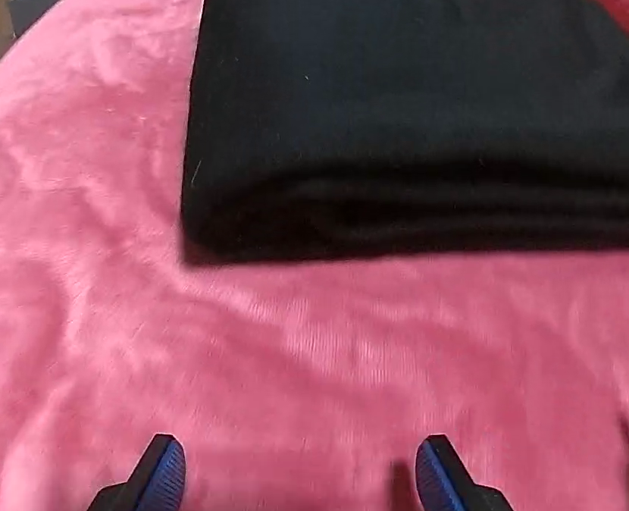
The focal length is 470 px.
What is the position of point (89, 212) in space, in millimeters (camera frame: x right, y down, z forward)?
(-97, -21, 185)

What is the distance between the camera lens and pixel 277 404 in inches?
5.49

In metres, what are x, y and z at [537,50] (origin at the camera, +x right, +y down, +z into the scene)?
(0.112, -0.107, 0.200)

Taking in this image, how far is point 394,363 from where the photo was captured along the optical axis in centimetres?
15.4

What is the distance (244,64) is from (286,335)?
0.337 feet

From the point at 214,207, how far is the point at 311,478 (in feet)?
0.290

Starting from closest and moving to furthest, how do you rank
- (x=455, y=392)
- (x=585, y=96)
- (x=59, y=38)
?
(x=455, y=392)
(x=585, y=96)
(x=59, y=38)

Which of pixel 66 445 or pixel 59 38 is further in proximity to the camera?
pixel 59 38

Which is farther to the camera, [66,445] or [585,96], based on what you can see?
[585,96]

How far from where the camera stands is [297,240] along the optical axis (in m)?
0.167

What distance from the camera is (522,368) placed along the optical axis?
15.9cm

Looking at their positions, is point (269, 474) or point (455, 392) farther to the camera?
point (455, 392)

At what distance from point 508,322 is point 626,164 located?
86 millimetres

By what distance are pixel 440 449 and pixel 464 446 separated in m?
0.047

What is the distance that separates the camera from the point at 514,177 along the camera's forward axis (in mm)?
159

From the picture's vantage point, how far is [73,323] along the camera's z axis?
15.0 centimetres

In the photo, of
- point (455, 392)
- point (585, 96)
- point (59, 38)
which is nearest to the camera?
point (455, 392)

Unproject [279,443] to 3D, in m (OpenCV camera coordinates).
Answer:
(-0.010, 0.056, 0.131)

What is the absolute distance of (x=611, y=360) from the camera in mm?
165

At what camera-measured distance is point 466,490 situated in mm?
80

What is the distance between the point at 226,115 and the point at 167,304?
0.229 feet

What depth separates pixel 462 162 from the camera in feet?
0.489

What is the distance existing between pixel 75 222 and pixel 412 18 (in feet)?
0.580
